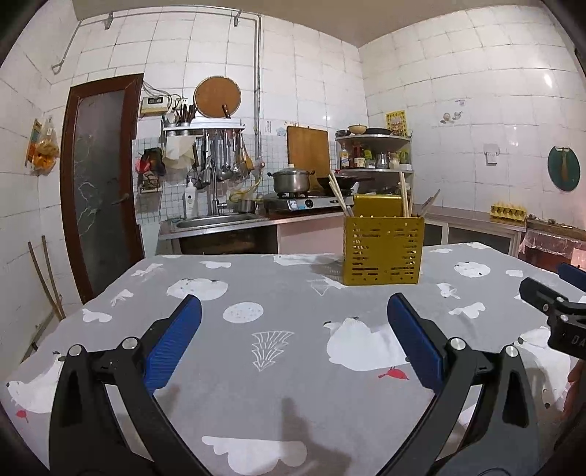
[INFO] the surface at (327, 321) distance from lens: 0.30 metres.
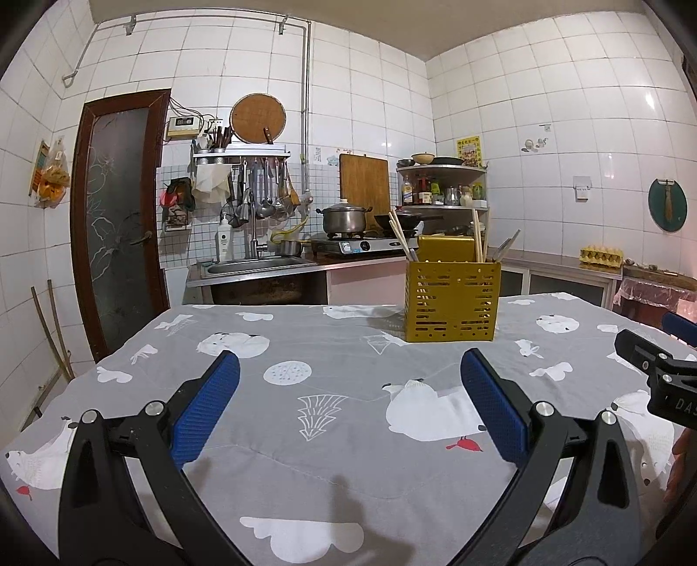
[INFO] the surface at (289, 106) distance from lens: 1.53 metres.
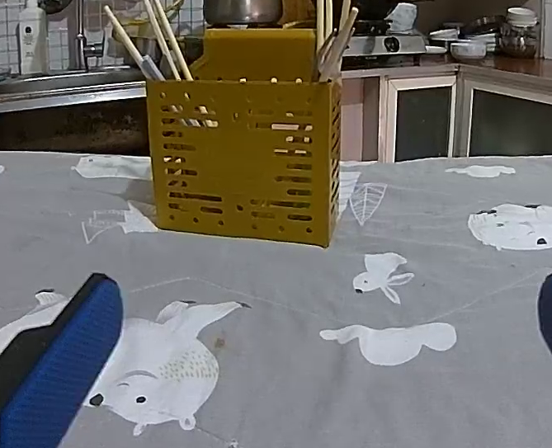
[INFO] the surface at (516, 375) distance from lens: 0.25 metres.
